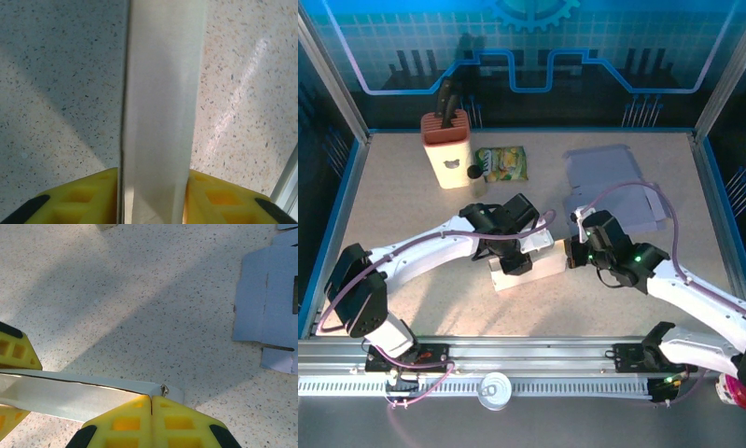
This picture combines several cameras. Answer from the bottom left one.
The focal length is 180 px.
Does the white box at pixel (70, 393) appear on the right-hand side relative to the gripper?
no
